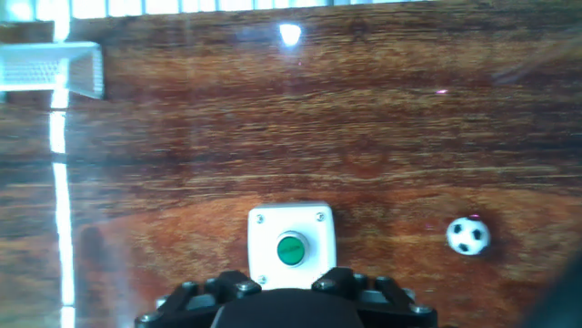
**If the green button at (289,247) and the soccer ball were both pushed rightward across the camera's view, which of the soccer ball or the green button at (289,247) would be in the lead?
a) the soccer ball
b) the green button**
a

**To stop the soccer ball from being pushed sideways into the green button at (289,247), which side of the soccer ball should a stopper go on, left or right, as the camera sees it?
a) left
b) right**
a

